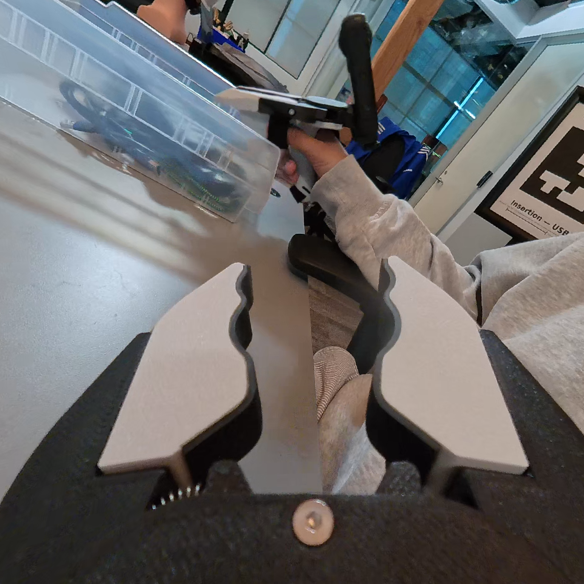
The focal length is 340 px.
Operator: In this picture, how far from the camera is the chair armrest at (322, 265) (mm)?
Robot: Around 409 mm.
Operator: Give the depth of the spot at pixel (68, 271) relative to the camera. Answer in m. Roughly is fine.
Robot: Around 0.22 m.
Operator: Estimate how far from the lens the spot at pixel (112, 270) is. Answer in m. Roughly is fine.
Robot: Around 0.24 m.
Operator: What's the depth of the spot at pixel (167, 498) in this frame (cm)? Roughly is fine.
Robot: Around 6 cm.
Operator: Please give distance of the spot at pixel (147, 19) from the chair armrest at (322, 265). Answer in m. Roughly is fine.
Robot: Around 1.61 m.
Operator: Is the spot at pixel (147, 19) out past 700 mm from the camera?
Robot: Yes.
